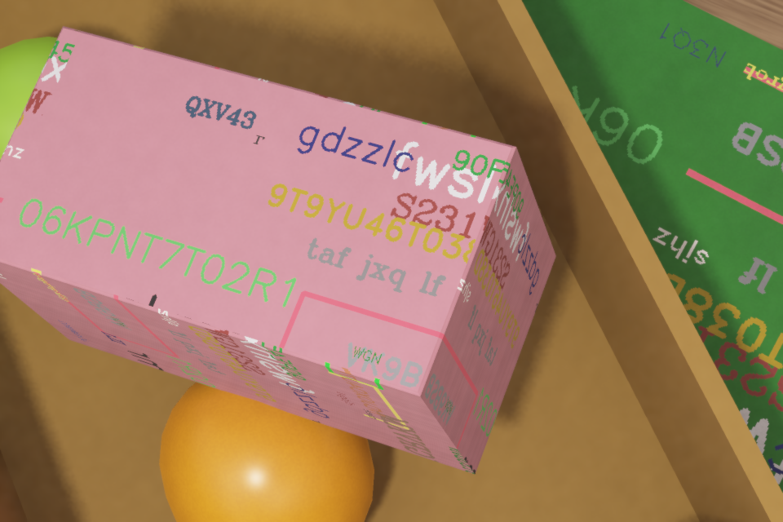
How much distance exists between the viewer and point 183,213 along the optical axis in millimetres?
432

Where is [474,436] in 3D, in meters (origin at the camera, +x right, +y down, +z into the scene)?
(0.021, 0.045, 0.458)

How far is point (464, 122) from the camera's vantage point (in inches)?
22.98

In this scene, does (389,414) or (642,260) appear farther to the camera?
(642,260)

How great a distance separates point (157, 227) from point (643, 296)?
5.69 inches

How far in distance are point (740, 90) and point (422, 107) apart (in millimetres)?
107

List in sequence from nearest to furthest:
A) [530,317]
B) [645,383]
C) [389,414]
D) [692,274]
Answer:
[389,414] → [530,317] → [645,383] → [692,274]

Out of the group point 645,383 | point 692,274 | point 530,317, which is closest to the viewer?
point 530,317

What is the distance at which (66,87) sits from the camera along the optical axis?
0.452m

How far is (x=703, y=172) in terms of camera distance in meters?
0.581

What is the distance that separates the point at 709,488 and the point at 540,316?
3.22 inches

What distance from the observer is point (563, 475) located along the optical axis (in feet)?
1.786

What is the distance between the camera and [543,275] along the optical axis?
0.479 metres

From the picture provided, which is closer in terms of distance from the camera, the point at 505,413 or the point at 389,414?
the point at 389,414

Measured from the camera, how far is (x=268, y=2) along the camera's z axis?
0.599 meters

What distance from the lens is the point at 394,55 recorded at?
592 millimetres

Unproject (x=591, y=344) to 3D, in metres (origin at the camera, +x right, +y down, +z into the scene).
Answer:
(0.063, 0.026, 0.558)

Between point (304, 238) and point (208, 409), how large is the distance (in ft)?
0.290

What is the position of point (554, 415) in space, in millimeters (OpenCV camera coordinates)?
(51, 48, 550)

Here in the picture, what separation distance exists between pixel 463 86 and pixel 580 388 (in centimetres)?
11.0

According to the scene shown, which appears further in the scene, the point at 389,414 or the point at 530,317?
the point at 530,317

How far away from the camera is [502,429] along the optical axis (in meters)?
0.549

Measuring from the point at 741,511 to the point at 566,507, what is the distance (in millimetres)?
67
